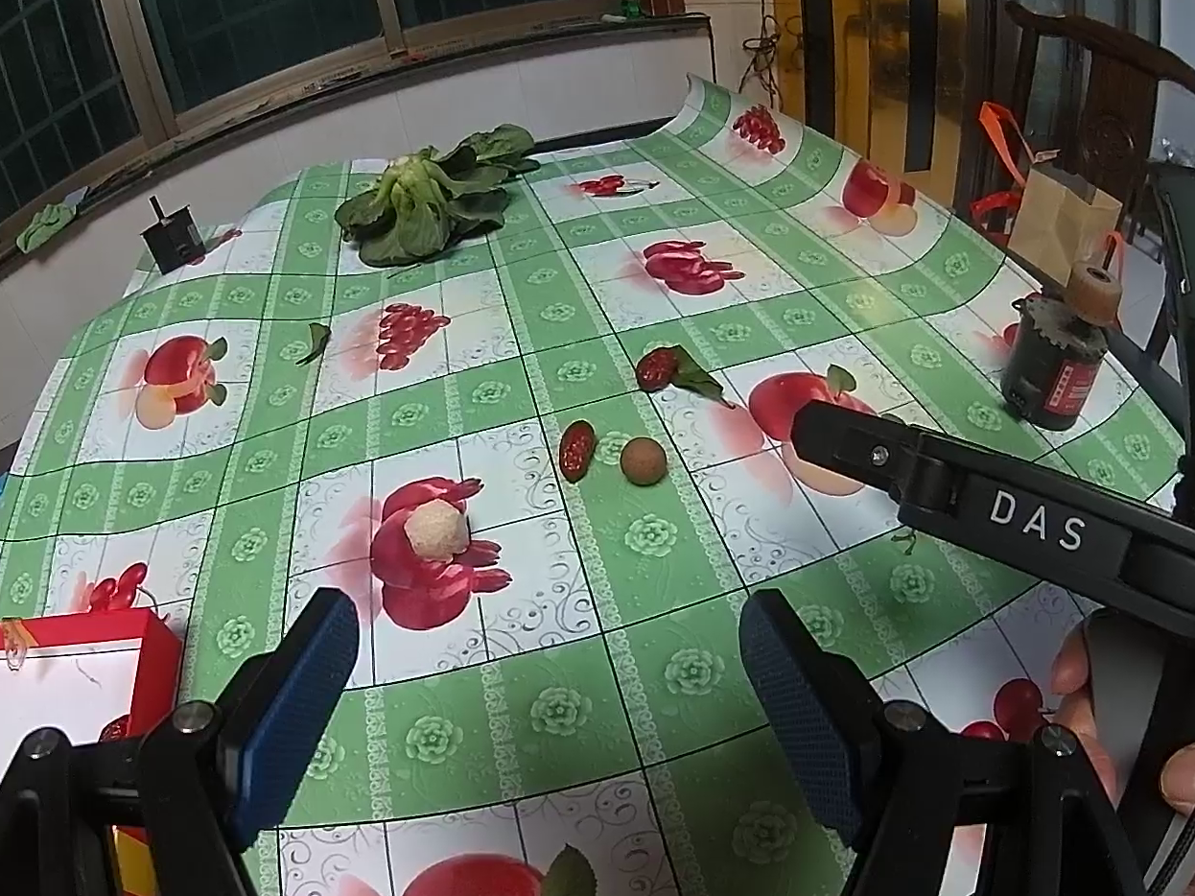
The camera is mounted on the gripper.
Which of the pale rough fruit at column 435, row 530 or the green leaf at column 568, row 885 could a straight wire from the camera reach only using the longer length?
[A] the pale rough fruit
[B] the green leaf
A
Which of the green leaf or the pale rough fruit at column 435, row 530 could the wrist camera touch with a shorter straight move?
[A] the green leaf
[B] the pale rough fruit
A
